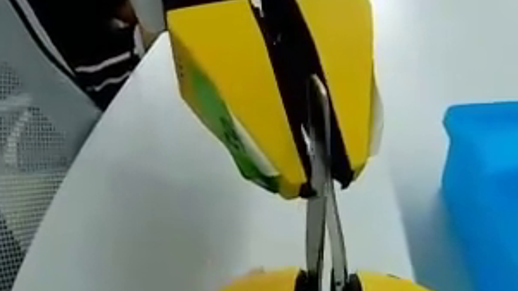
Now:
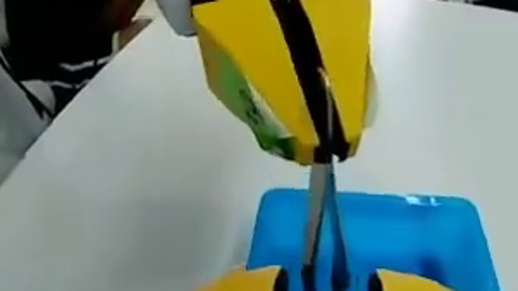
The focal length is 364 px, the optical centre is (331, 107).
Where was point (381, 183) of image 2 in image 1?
hidden
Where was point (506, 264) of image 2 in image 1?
out of view
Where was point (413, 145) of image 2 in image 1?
[505, 80]
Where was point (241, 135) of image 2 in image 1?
hidden
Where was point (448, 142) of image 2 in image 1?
out of view
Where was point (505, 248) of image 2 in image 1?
out of view
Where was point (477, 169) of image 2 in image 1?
out of view
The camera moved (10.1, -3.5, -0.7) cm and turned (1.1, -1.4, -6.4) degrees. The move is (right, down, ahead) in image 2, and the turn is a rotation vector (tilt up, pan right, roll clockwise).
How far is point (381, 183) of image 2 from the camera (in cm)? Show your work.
Same point in image 1: hidden, so can't triangulate
Depth ~ 28.1 cm
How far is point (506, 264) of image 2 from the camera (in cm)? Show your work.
Same point in image 1: out of view, so can't triangulate
Depth ~ 21.4 cm
